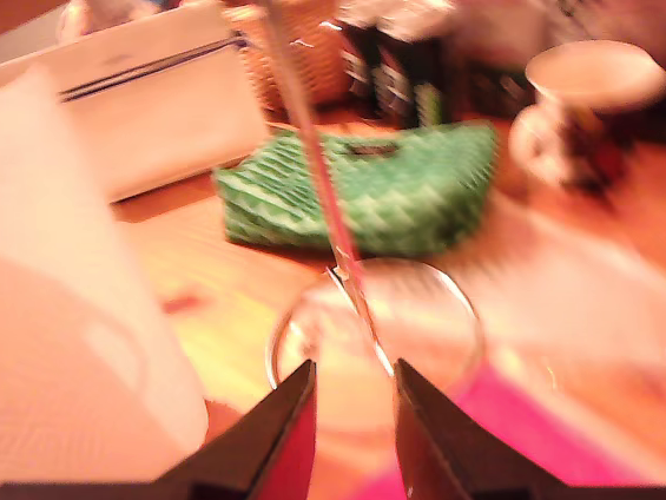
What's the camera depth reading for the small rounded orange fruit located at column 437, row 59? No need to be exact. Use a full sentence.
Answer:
I can't see the small rounded orange fruit here.
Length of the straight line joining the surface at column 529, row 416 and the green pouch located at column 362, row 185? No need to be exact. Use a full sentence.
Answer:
The vector from the surface at column 529, row 416 to the green pouch located at column 362, row 185 has a length of 21 cm.
